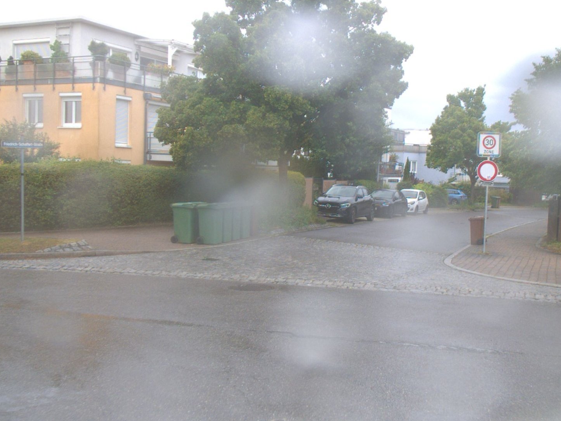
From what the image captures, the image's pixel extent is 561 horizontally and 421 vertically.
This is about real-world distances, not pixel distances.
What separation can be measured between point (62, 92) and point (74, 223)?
888 cm

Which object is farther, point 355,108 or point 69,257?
point 355,108

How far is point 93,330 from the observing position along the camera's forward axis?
24.7 feet

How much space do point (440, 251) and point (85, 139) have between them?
16703 mm

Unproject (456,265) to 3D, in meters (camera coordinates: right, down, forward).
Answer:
(4.24, 1.26, 14.84)

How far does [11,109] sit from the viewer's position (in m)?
29.9

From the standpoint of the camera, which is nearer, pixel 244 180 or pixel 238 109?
pixel 238 109

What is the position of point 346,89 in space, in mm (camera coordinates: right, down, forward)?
(2269, -3985, 21522)

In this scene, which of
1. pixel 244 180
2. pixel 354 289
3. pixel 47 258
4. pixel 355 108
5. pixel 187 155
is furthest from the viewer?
pixel 244 180

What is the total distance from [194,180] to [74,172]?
13.5 feet

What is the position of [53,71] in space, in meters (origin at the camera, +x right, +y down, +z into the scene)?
(-10.01, -5.84, 28.19)

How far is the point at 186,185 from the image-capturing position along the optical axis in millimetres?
22730

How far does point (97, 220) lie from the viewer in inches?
851

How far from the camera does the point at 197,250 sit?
16.2m

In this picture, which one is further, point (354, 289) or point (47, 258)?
point (47, 258)

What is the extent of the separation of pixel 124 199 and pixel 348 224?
9.47 m

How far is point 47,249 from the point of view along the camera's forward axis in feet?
48.8

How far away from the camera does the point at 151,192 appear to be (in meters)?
21.8

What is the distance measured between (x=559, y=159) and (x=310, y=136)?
10.3 m

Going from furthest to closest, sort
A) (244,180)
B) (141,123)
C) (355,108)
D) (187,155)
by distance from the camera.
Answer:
(141,123) > (244,180) > (355,108) > (187,155)

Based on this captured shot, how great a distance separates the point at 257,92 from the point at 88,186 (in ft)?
20.9

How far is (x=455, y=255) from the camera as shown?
57.4 ft

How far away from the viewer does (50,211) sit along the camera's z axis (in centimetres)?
2121
